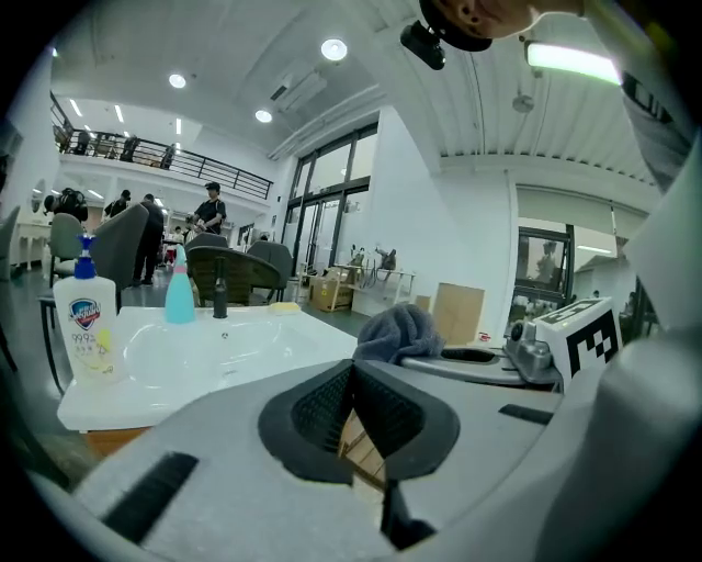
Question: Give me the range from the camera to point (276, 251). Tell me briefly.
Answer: Somewhere near 1.38 m.

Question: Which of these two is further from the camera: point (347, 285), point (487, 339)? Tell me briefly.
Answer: Point (347, 285) is deeper.

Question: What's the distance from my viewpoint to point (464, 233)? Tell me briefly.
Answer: Somewhere near 1.98 m.

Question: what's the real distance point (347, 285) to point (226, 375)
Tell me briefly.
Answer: My estimate is 2.42 m.

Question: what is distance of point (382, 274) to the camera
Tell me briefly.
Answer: About 2.37 m.

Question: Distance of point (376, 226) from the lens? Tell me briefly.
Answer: About 2.83 m.

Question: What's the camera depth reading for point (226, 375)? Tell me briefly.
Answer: Point (226, 375) sits about 0.23 m away.

